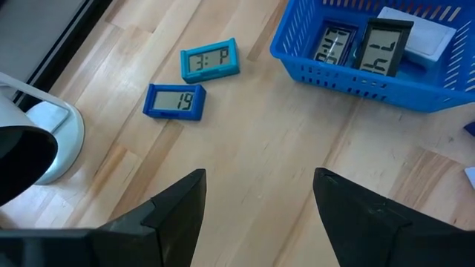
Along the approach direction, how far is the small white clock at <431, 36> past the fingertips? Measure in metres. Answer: Around 0.126 m to go.
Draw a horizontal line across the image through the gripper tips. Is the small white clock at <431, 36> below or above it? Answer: In the image, the small white clock at <431, 36> is above the gripper tips.
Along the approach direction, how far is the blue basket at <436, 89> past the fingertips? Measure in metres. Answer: Around 0.062 m to go.
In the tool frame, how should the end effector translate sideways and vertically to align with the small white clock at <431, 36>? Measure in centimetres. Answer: It's 15.5 cm to the right and 6.6 cm up.
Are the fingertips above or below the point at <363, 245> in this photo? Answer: The fingertips appear above the point at <363, 245> in the photo.
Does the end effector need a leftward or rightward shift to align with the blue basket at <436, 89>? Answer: Right, no doubt.
